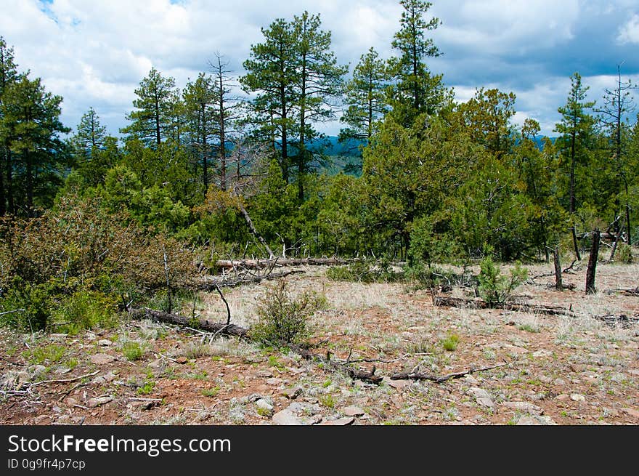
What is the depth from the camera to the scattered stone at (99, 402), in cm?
429.7
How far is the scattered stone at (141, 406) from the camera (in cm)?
426.6
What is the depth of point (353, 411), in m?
4.22
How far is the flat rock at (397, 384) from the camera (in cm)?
508.6
